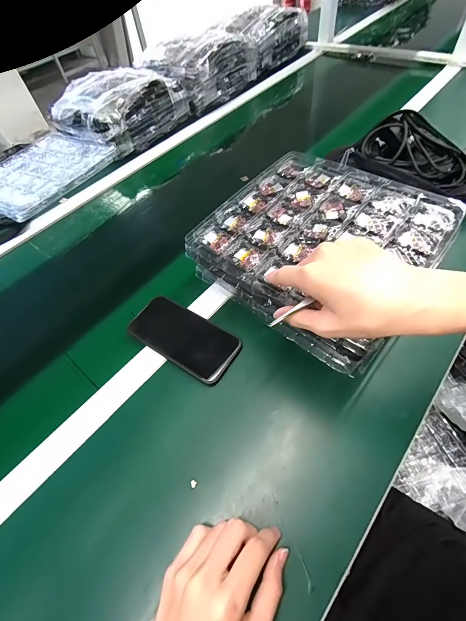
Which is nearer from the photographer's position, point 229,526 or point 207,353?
point 229,526

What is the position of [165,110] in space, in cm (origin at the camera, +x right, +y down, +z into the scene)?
(-17.6, -52.3, 79.5)

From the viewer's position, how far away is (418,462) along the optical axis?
91.4 centimetres

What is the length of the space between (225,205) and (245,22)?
893mm

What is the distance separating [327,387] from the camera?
0.386m

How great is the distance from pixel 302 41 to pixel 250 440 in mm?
1328

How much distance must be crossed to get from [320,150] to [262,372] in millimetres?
1305

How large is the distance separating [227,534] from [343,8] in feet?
6.489

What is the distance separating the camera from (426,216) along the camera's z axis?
0.413 metres

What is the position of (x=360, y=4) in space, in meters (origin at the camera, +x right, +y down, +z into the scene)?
(0.559, -1.340, 1.330)

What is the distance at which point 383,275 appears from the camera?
25.8cm

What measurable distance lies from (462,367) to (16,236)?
1.342m

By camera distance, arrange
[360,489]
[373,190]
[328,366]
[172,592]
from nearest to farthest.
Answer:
[172,592] < [360,489] < [328,366] < [373,190]

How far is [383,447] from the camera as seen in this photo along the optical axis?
0.348 metres

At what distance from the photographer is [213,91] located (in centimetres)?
86.3

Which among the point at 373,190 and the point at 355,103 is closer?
the point at 373,190

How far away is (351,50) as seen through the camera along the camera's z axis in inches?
40.80

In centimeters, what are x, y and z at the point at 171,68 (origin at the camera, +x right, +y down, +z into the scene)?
(-16.9, -66.4, 83.1)

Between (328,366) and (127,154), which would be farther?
(127,154)

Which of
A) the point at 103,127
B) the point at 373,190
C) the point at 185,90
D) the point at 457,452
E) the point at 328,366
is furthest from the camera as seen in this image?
the point at 457,452

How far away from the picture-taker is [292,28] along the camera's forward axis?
1.001 m

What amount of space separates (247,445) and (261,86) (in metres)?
1.083

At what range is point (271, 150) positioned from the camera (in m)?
1.343
